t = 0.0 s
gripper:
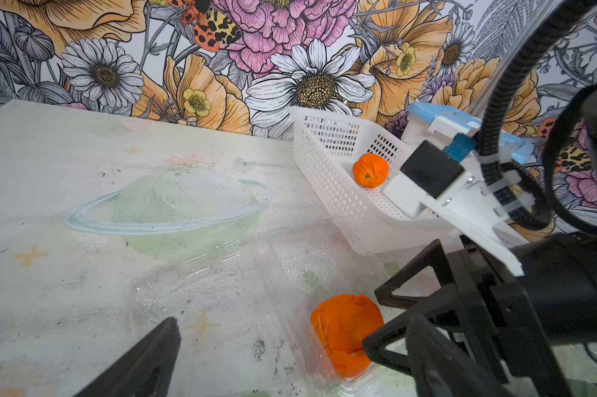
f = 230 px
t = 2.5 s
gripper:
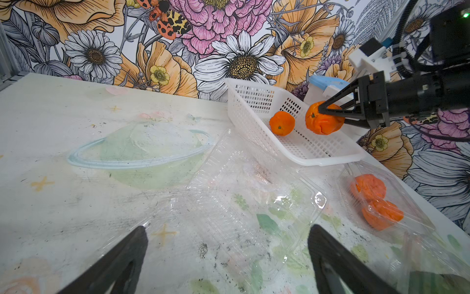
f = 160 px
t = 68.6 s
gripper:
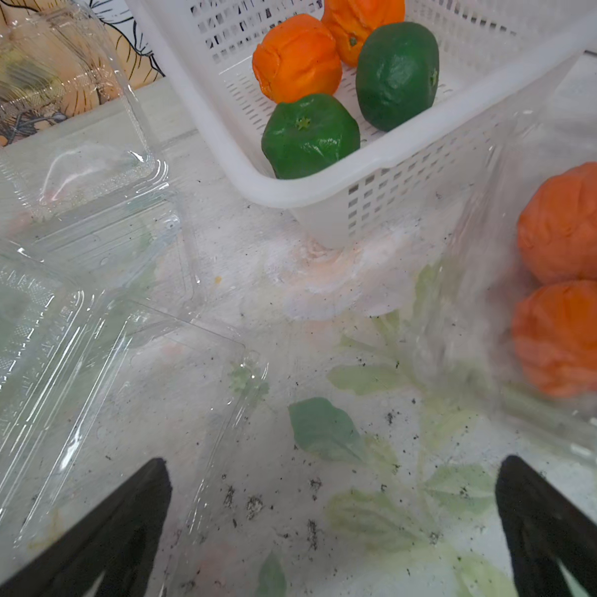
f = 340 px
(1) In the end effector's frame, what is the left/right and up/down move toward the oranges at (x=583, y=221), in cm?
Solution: It needs 13.4 cm right and 3.6 cm up.
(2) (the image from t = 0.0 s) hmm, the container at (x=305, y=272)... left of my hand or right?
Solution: Hmm, right.
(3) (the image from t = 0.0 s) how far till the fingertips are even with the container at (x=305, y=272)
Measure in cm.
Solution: About 16.7 cm, forward only.
